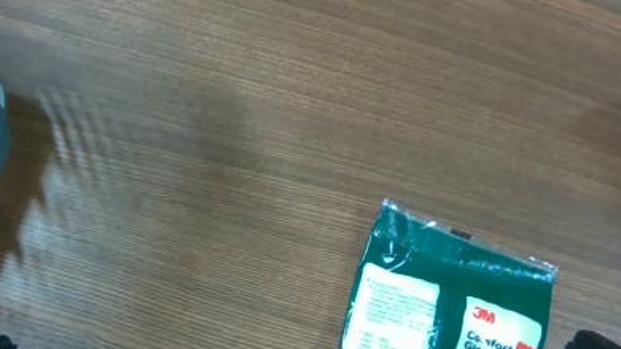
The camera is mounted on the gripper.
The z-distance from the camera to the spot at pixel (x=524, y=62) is 43 centimetres.
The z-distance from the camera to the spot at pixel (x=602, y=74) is 44 centimetres.
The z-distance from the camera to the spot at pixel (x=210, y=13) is 39 centimetres.
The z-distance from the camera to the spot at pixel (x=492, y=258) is 36 centimetres.
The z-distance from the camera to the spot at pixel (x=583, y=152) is 41 centimetres.
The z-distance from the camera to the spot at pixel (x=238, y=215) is 35 centimetres.
